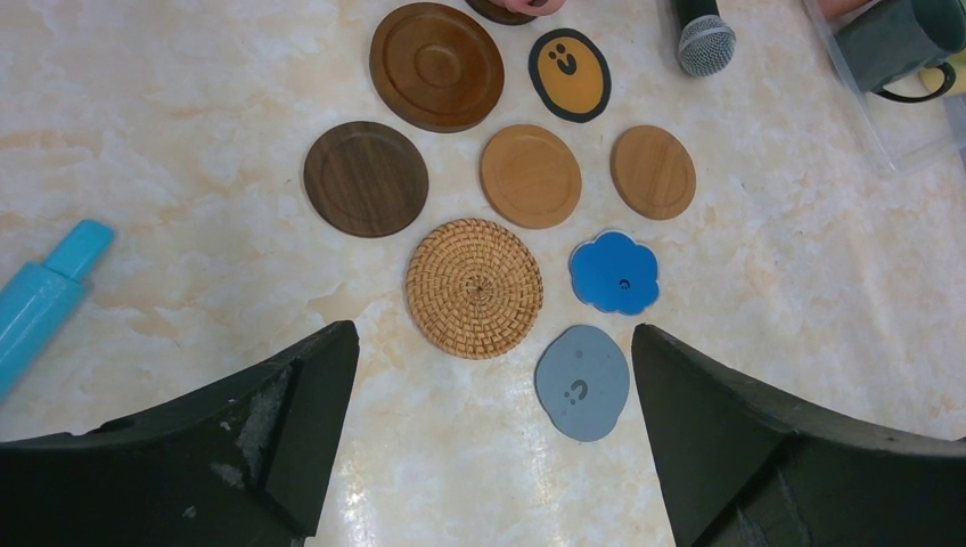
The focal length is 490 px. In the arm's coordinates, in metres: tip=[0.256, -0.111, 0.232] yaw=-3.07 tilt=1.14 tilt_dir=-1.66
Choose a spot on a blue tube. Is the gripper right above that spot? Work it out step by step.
Blue tube: pixel (44, 291)
Going straight down, the gripper lands at: (394, 370)
Error right in the image ~ -0.197 m
Error up in the image ~ 0.038 m
Image right, in the arm's axes = (cos(yaw), sin(yaw)) = (cos(-3.07), sin(-3.07)) = (-0.997, -0.072)
Image up, in the arm's axes = (-sin(yaw), cos(yaw)) = (0.072, -0.997)
Move = error right * image right + error up * image up = -0.197 * (-0.997, -0.072) + 0.038 * (0.072, -0.997) = (0.199, -0.024) m
Goal = tip + move = (0.256, -0.111) + (0.199, -0.024) = (0.455, -0.135) m
Length of the move = sqrt(0.199**2 + (-0.024)**2) = 0.200 m
Lined up (within 0.02 m)? 0.200 >= 0.02, so no
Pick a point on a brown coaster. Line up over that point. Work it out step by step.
Brown coaster: pixel (474, 285)
Going straight down, the gripper lands at: (394, 370)
Error right in the image ~ 0.057 m
Error up in the image ~ 0.065 m
Image right, in the arm's axes = (cos(yaw), sin(yaw)) = (cos(-3.07), sin(-3.07)) = (-0.997, -0.072)
Image up, in the arm's axes = (-sin(yaw), cos(yaw)) = (0.072, -0.997)
Move = error right * image right + error up * image up = 0.057 * (-0.997, -0.072) + 0.065 * (0.072, -0.997) = (-0.052, -0.069) m
Goal = tip + move = (0.256, -0.111) + (-0.052, -0.069) = (0.204, -0.180) m
Length of the move = sqrt((-0.052)**2 + (-0.069)**2) = 0.086 m
Lined up to begin with (within 0.02 m)? 0.086 >= 0.02, so no
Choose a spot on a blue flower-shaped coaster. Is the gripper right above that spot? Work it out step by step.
Blue flower-shaped coaster: pixel (612, 262)
Going straight down, the gripper lands at: (394, 370)
Error right in the image ~ 0.180 m
Error up in the image ~ 0.094 m
Image right, in the arm's axes = (cos(yaw), sin(yaw)) = (cos(-3.07), sin(-3.07)) = (-0.997, -0.072)
Image up, in the arm's axes = (-sin(yaw), cos(yaw)) = (0.072, -0.997)
Move = error right * image right + error up * image up = 0.180 * (-0.997, -0.072) + 0.094 * (0.072, -0.997) = (-0.173, -0.107) m
Goal = tip + move = (0.256, -0.111) + (-0.173, -0.107) = (0.083, -0.218) m
Length of the move = sqrt((-0.173)**2 + (-0.107)**2) = 0.203 m
Lined up (within 0.02 m)? 0.203 >= 0.02, so no
